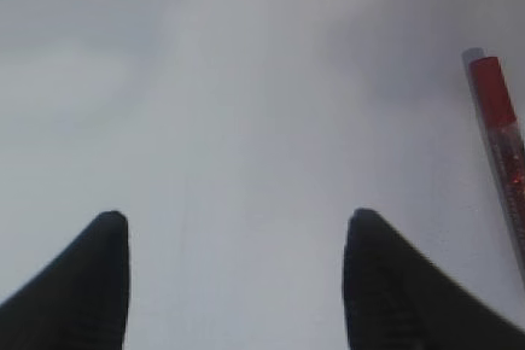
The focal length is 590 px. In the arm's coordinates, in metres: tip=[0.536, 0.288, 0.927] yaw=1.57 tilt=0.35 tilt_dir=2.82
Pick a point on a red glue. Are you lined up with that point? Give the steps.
Red glue: pixel (515, 180)
Going straight down, the gripper lands at: (194, 150)
Gap right in the image ≈ 0.151 m
Gap up in the image ≈ -0.012 m
Image right, in the arm's axes = (cos(yaw), sin(yaw)) = (cos(1.57), sin(1.57)) = (0.001, 1.000)
Image up, in the arm's axes = (-sin(yaw), cos(yaw)) = (-1.000, 0.001)
Move = gap right · image right + gap up · image up = 0.151 · (0.001, 1.000) + (-0.012) · (-1.000, 0.001) = (0.012, 0.151) m
Goal = tip + move = (0.536, 0.288) + (0.012, 0.151) = (0.548, 0.439) m
Distance to move = √(0.012² + 0.151²) = 0.151 m
Lined up (within 0.02 m)? 0.151 ≥ 0.02, so no
